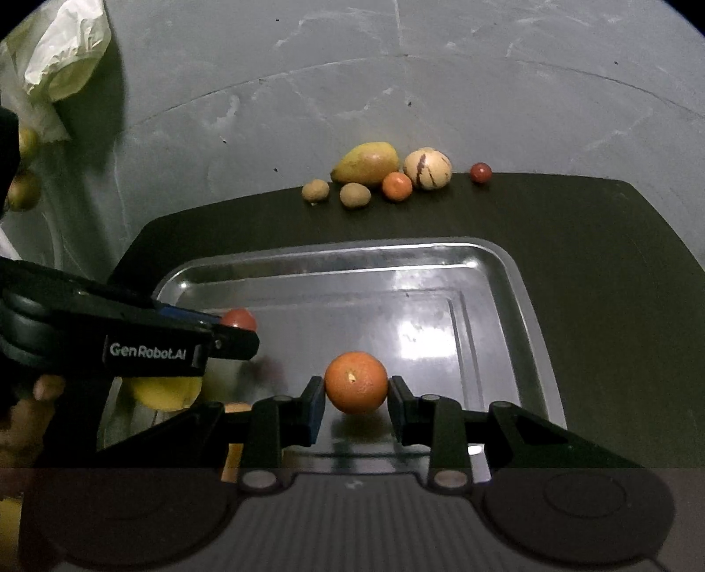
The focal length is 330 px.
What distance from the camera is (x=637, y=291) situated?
0.198 metres

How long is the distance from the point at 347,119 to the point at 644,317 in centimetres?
32.6

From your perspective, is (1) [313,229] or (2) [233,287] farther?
(1) [313,229]

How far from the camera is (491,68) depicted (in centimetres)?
24.9

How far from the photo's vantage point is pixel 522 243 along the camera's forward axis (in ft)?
0.813

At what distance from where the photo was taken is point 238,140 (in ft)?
1.012

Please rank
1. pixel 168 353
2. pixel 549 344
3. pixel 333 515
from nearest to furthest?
pixel 333 515 < pixel 168 353 < pixel 549 344

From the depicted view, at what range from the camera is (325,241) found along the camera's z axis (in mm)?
279

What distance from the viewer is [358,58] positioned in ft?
0.823

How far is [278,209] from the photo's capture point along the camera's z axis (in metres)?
0.326

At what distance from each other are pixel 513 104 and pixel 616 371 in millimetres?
280

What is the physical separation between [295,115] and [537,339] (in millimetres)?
301

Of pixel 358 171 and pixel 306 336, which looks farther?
pixel 358 171

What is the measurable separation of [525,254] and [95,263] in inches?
24.12

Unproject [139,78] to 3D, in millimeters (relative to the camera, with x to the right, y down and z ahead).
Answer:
(-245, -252, 234)

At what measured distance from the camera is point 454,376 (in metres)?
0.181

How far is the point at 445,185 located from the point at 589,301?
0.618 ft

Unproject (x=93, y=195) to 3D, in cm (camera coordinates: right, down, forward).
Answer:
(-38.2, -15.8, 33.4)

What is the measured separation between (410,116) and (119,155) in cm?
35.6

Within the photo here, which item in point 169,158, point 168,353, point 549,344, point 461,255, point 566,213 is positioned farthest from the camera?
point 169,158

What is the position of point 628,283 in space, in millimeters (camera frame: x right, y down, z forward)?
(220, -19, 204)

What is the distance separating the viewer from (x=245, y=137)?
307 millimetres

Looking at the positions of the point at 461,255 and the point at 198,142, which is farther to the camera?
the point at 198,142
